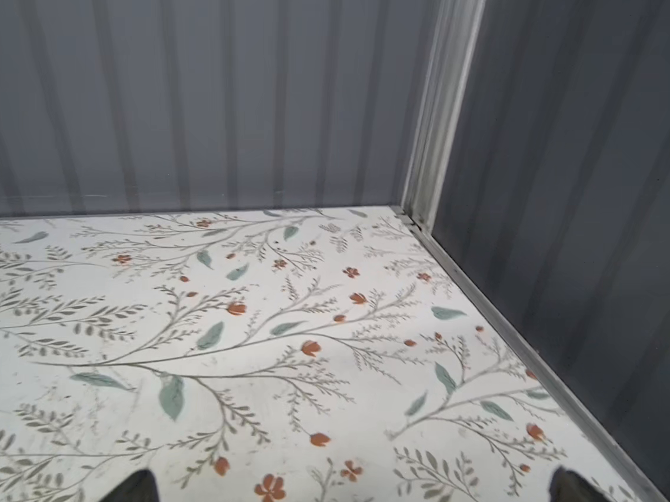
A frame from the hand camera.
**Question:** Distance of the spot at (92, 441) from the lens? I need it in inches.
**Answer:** approx. 9.1 inches

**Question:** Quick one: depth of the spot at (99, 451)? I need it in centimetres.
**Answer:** approx. 22.6 centimetres

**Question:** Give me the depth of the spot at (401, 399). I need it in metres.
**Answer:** approx. 0.271 metres

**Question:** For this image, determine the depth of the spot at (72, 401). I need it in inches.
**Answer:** approx. 9.8 inches

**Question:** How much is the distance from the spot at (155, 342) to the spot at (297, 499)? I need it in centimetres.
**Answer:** approx. 15.3 centimetres

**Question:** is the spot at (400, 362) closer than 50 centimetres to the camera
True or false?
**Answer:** true

